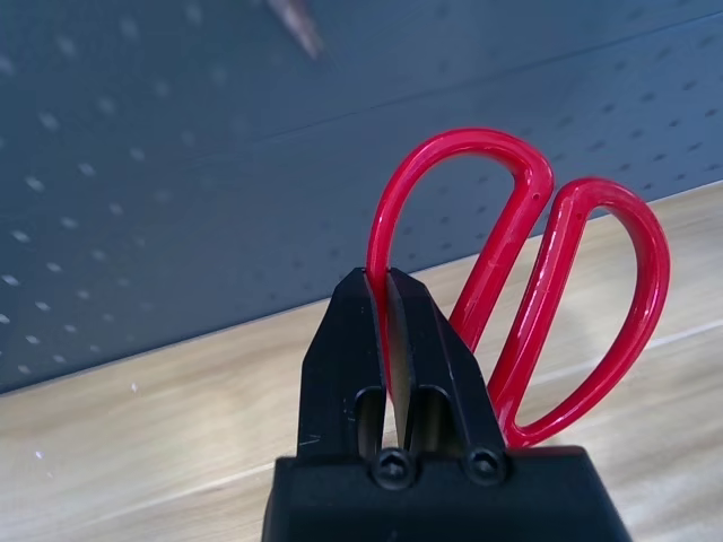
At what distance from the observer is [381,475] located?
6.1cm

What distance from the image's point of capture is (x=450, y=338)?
9.7cm

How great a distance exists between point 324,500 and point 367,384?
2.8 cm

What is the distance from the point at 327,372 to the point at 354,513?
3.3cm

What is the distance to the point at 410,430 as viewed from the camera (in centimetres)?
9.0

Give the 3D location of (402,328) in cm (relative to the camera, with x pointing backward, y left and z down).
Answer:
(-10.1, -0.9, 1.2)

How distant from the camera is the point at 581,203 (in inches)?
4.65

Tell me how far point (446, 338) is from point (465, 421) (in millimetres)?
24

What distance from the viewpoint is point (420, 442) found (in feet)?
0.29

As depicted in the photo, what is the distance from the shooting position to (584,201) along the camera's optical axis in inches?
4.65

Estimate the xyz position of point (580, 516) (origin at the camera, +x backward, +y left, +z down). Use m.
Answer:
(-0.055, -0.027, 0.030)

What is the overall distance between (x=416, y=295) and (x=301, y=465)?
0.06 meters

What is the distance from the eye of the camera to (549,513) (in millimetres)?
56

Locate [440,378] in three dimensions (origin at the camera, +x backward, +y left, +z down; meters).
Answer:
(-0.086, -0.015, 0.020)

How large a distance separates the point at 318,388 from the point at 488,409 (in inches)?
1.22

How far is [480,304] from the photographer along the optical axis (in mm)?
124

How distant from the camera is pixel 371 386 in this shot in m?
0.08

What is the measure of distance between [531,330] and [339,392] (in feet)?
0.21
